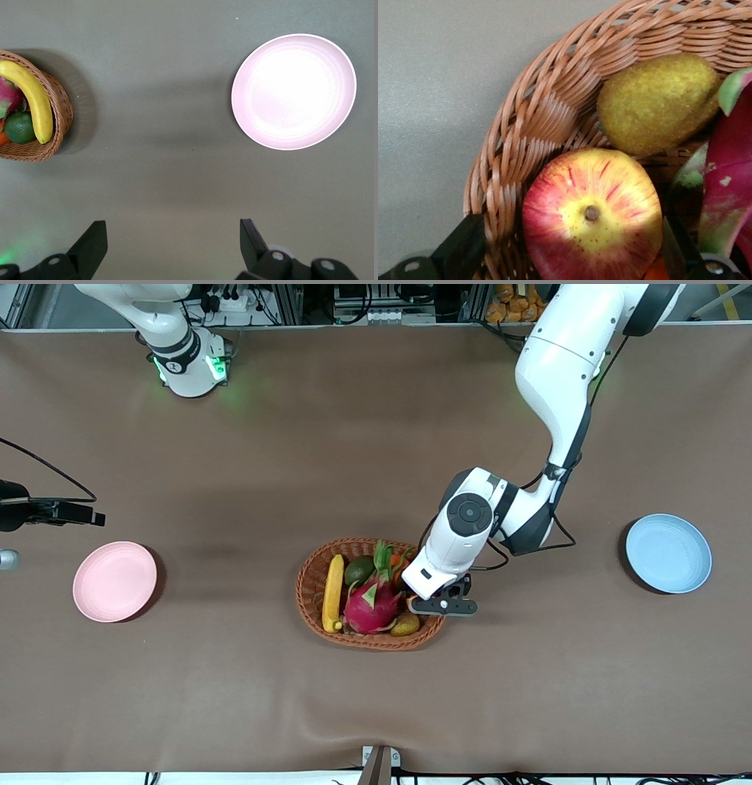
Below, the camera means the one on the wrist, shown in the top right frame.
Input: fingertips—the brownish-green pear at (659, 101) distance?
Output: I'd put it at 8.1 centimeters.
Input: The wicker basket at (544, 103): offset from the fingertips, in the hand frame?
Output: Approximately 1.4 centimeters to the left, 6.8 centimeters up and 0.3 centimeters back.
